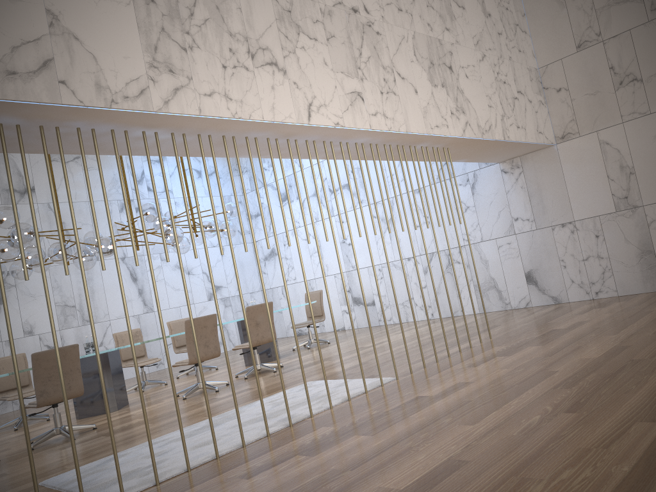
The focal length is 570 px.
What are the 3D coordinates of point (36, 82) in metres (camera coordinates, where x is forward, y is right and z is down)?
(3.44, -1.77, -0.99)

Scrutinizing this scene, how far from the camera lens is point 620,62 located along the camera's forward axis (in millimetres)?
8245

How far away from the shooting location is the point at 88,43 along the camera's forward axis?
372 cm

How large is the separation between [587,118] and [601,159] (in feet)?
2.15

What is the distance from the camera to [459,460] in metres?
3.07

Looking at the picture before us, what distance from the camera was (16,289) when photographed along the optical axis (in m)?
10.5

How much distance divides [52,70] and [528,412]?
3703 millimetres

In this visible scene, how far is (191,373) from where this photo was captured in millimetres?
10173

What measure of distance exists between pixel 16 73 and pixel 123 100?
66 cm

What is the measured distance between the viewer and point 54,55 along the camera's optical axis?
355 centimetres

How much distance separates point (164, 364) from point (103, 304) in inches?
73.1

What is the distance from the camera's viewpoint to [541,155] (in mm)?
9170

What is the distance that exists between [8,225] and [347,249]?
6.98 meters

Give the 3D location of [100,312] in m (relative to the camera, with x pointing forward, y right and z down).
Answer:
(11.48, -4.60, 1.35)

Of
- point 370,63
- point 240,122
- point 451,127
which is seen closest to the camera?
point 240,122

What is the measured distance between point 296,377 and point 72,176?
7.26m

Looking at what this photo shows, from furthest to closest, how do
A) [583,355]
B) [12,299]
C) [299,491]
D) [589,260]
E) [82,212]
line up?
[82,212]
[12,299]
[589,260]
[583,355]
[299,491]

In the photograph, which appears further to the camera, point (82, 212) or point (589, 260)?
point (82, 212)

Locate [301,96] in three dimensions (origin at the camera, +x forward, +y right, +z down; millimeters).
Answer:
(5060, -237, -1332)

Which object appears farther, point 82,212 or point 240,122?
point 82,212

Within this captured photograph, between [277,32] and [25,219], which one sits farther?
[25,219]

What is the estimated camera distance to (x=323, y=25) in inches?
216

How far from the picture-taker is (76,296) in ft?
36.8
